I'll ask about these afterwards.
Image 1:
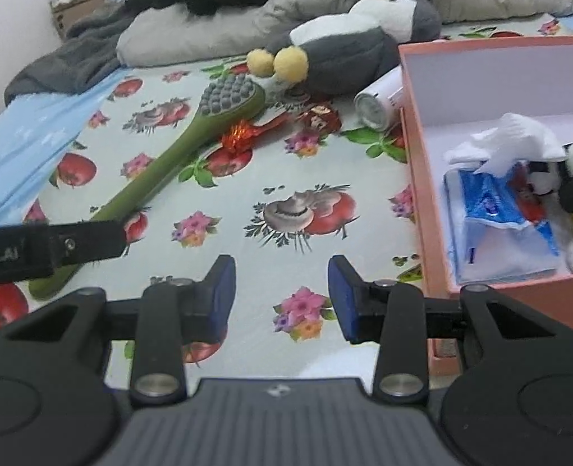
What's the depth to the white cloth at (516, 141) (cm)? About 30.9 cm
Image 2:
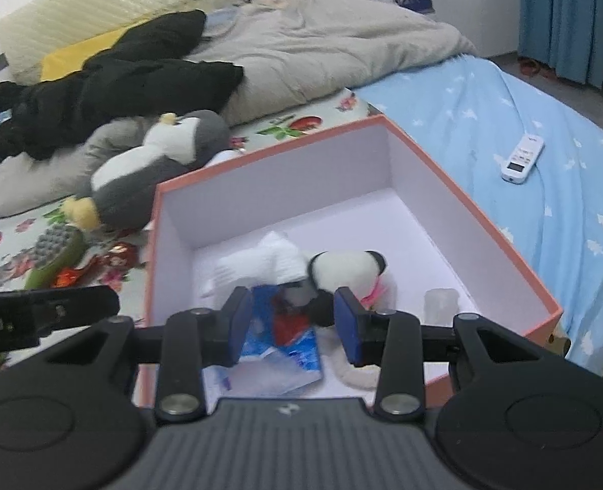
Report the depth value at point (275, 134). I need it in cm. About 70.2 cm
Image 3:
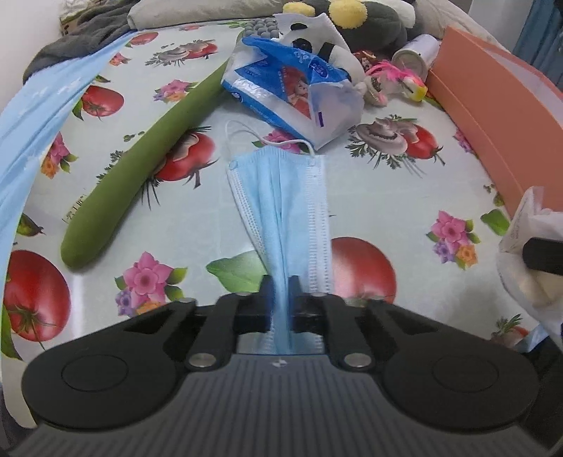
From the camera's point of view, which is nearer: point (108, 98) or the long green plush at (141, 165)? The long green plush at (141, 165)
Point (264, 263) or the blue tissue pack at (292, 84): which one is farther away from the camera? The blue tissue pack at (292, 84)
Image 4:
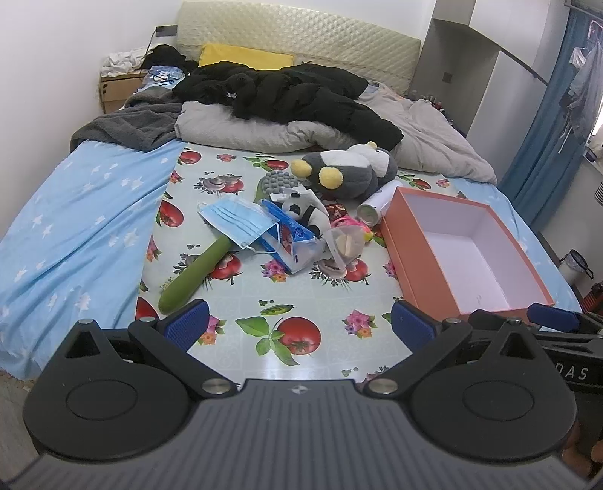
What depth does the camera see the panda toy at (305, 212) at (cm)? About 57.2 cm
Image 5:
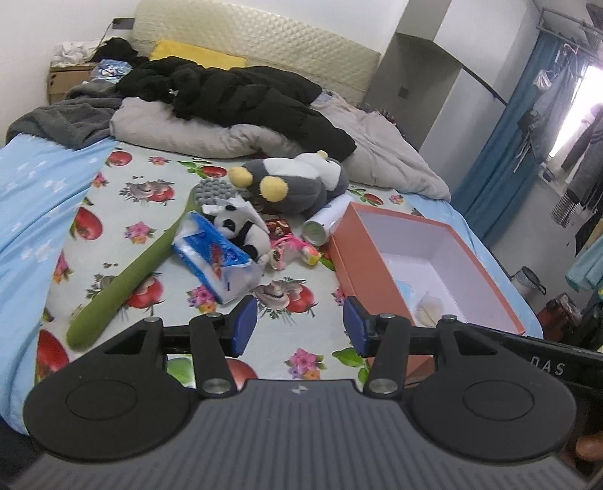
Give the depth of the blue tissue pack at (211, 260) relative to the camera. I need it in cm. About 43.3 cm
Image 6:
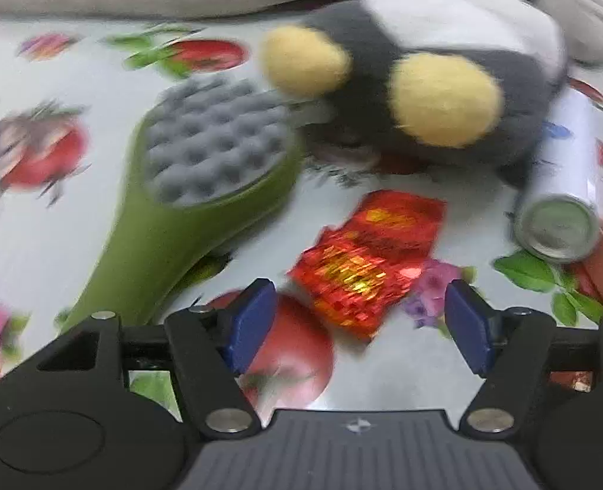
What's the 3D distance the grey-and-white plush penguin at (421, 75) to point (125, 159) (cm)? About 18.1 cm
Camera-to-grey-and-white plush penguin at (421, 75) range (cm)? About 20.1 cm
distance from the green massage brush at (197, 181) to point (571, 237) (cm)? About 23.4 cm
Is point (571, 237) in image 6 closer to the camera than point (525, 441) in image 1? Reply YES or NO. NO
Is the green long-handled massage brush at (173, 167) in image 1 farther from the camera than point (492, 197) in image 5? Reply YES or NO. NO
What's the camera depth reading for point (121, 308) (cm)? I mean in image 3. About 15.9 cm
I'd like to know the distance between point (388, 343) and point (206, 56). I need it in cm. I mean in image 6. About 26.7 cm
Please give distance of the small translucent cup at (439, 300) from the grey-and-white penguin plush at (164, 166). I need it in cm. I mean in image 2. About 44.5 cm
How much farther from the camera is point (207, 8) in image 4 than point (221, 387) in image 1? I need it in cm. 134.9 cm
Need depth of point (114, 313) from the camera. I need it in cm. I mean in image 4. About 36.9 cm
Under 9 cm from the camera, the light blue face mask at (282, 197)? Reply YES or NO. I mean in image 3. NO
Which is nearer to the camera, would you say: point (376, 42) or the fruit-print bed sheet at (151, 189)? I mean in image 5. The fruit-print bed sheet at (151, 189)
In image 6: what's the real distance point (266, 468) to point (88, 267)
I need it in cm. About 18.8 cm
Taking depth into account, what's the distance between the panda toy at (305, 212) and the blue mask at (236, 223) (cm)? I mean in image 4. About 14.2 cm
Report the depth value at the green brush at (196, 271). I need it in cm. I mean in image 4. About 45.0 cm
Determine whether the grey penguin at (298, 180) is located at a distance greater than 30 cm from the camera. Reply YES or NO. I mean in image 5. YES
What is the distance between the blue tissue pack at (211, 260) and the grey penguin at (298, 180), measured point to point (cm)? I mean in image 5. About 24.6 cm
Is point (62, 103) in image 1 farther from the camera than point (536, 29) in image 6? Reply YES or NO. YES
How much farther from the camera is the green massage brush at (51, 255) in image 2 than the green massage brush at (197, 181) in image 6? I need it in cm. 31.4 cm
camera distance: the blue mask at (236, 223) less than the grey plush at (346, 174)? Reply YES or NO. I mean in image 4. YES
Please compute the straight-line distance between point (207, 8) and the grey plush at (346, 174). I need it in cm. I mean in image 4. About 182.6 cm
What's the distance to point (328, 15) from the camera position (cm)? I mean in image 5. About 160.1 cm
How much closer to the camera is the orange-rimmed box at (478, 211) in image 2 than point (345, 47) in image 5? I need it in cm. 142.9 cm
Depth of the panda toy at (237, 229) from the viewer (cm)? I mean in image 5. About 46.8 cm
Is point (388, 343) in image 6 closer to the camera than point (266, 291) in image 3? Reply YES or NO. NO
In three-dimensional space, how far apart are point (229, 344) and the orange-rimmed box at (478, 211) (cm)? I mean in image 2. About 26.6 cm
